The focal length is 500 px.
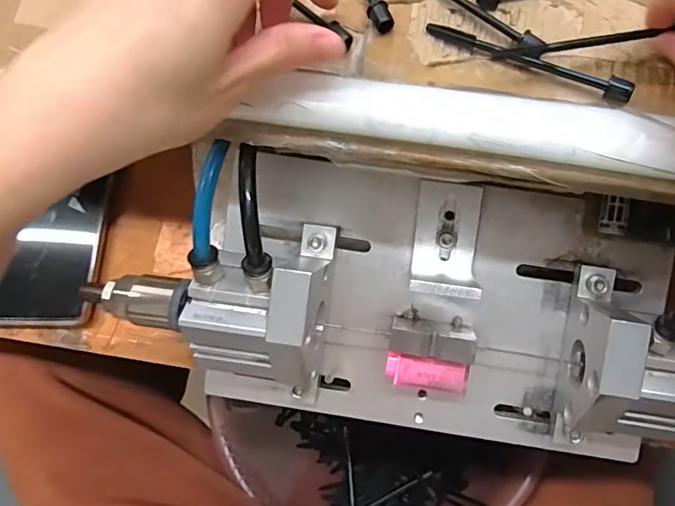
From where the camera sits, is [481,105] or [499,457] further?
[499,457]

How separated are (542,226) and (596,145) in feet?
0.31

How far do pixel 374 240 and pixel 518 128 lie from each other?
12.7 cm

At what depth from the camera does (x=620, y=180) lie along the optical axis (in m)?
0.21

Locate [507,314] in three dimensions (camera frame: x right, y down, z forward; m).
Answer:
(0.106, 0.038, 0.302)

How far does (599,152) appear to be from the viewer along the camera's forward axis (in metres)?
0.20

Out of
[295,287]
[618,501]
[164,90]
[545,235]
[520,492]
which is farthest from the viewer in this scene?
[520,492]

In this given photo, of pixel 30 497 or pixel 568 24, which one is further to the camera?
pixel 30 497

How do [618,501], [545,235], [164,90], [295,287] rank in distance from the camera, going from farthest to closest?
[618,501], [545,235], [295,287], [164,90]

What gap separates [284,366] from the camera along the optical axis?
0.28 metres

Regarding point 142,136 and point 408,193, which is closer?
point 142,136

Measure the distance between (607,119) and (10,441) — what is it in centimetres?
49.5

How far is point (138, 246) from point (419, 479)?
338mm

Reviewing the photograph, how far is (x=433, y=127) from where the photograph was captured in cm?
21.4

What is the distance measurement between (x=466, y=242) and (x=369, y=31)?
0.13 m

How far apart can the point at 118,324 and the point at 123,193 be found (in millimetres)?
98

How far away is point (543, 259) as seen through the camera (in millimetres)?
294

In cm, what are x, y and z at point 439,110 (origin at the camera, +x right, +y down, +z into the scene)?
(4.6, -6.3, 21.4)

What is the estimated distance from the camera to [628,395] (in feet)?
0.75

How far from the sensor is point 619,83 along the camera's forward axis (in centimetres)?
20.3

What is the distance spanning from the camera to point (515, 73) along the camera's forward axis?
0.738 feet

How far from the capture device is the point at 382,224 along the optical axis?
310mm

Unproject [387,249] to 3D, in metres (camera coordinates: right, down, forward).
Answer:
(0.033, -0.003, 0.311)
